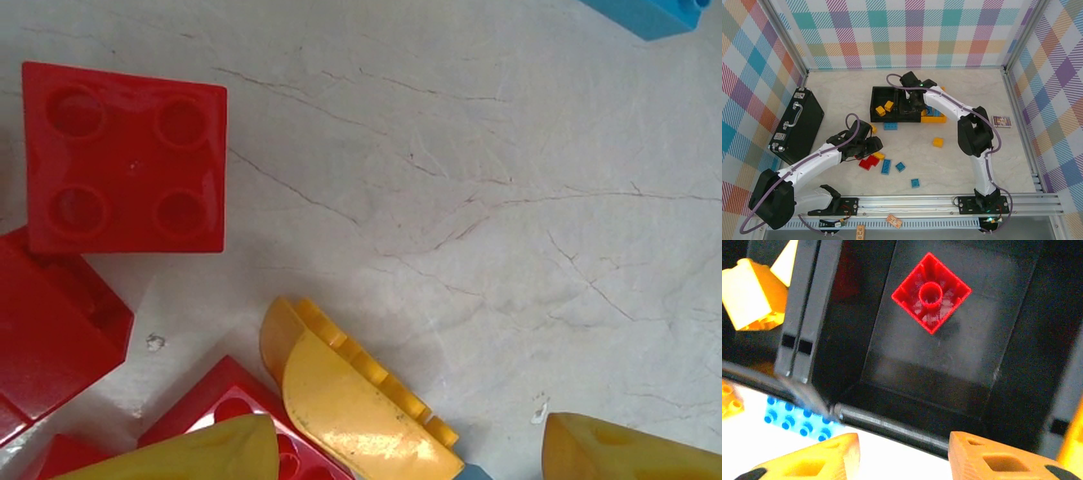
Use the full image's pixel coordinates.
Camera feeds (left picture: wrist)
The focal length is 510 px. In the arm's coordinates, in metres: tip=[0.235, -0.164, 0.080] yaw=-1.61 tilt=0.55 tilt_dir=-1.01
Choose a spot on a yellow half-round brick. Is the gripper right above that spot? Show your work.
Yellow half-round brick: at (364, 406)
Where the gripper would land: (348, 379)
Gap right in the picture ≈ 0.004 m
Gap up in the picture ≈ -0.007 m
Picture right, in the arm's axes = (cos(yaw), sin(yaw)) = (cos(-1.61), sin(-1.61)) = (-0.039, -0.999)
Picture up, in the arm's axes = (-sin(yaw), cos(yaw)) = (0.999, -0.039)
Move = gap right × picture right + gap up × picture up = 0.004 × (-0.039, -0.999) + (-0.007) × (0.999, -0.039) = (-0.007, -0.004) m
Goal = tip + move = (0.235, -0.164) + (-0.007, -0.004) = (0.228, -0.168) m
Distance to move = √((-0.007)² + (-0.004)²) = 0.008 m
Lined up (within 0.02 m)? 0.008 < 0.02, so yes
